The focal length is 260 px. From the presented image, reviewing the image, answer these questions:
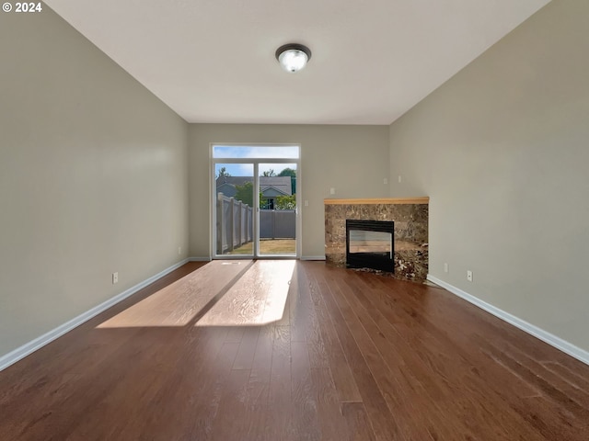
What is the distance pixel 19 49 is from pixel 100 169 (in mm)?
1024

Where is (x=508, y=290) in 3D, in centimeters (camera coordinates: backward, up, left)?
(-236, -64, -193)

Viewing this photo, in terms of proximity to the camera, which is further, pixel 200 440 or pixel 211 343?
pixel 211 343

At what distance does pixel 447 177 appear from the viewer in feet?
10.6

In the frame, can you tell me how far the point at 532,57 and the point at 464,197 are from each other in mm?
1349

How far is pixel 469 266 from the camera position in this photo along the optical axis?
2.87m

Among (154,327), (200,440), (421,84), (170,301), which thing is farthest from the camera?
(421,84)

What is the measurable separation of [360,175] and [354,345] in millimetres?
3790

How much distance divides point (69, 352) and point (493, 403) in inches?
107

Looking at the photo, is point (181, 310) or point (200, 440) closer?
point (200, 440)

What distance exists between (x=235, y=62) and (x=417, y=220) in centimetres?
307

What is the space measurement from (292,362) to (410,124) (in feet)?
13.3

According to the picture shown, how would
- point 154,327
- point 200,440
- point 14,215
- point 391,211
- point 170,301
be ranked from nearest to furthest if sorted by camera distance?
point 200,440 → point 14,215 → point 154,327 → point 170,301 → point 391,211

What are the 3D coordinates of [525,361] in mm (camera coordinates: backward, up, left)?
(-1744, -944, -1547)

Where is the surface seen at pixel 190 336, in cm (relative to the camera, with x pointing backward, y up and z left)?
(-208, -93, 83)

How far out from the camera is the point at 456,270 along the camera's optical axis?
3082 millimetres

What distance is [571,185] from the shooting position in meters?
1.84

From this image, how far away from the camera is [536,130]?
209 cm

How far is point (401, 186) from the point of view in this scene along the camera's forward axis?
4.61 meters

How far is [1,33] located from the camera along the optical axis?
67.5 inches

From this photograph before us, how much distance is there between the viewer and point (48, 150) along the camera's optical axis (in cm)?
202

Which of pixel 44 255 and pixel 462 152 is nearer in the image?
pixel 44 255

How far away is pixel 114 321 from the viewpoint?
7.80 feet
